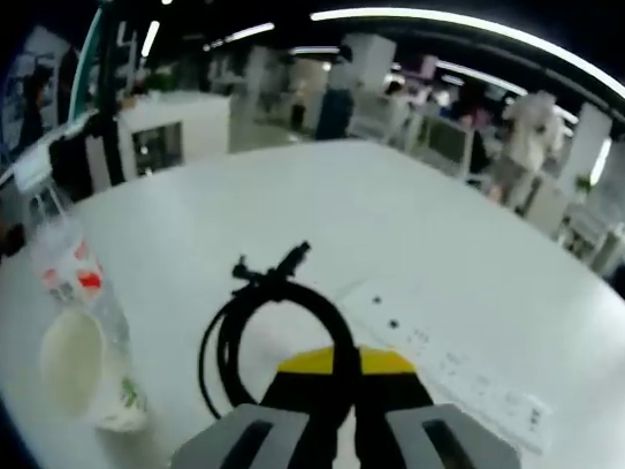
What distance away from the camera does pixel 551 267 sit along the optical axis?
32.5 centimetres

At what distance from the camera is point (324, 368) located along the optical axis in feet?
0.284

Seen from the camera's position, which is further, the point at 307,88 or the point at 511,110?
the point at 307,88

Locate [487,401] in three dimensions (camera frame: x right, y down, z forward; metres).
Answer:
(0.156, 0.158, 0.143)

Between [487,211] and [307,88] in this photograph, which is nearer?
[487,211]

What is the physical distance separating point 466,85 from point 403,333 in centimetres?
320.5

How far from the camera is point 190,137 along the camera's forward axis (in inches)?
62.94

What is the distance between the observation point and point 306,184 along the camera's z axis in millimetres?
448

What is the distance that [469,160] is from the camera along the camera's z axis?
1.373 metres

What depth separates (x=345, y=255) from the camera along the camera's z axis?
0.299 metres

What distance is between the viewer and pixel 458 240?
14.16 inches

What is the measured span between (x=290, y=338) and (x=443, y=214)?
1.244 ft

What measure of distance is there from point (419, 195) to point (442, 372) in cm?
39.2

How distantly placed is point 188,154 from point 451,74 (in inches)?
192.91

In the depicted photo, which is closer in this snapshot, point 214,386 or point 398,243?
point 214,386

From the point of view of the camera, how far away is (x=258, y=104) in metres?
4.319

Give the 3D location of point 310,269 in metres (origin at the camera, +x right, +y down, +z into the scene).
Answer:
(-0.003, 0.039, 0.274)
